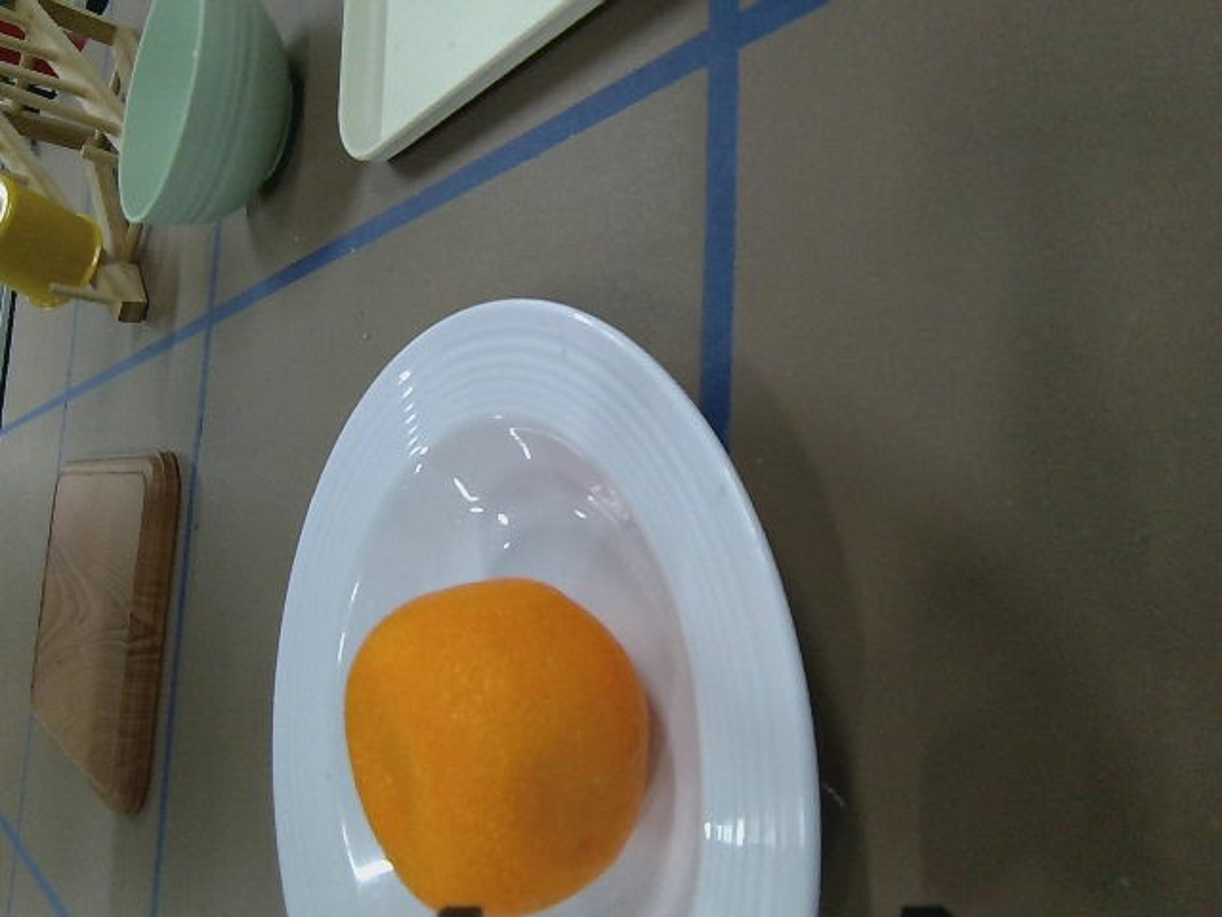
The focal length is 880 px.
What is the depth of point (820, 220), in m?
0.198
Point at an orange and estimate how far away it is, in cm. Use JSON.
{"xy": [499, 715], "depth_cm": 18.4}
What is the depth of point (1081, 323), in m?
0.154
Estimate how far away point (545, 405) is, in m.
0.215
